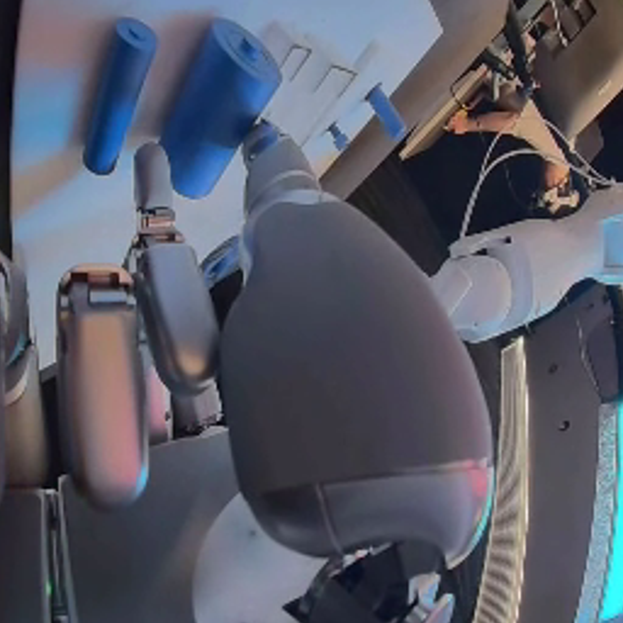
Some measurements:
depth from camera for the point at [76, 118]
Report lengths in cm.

8.7 cm

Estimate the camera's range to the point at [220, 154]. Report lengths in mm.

123 mm

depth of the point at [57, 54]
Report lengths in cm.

6.3 cm

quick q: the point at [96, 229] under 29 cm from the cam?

yes

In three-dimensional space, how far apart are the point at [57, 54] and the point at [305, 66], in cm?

12.0 cm

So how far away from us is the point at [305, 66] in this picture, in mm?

148 mm

